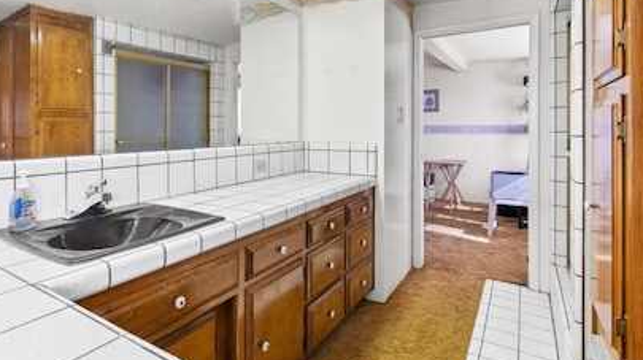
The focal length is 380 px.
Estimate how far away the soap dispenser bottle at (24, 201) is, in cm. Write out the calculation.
Opposite edges: (22, 173), (22, 229)
True span ≈ 17.1 cm
Span in the image = 229 − 173 = 56 px
Distance from the camera = focal length × true span / span in the image = 380 × 17.1 / 56 = 116.0 cm
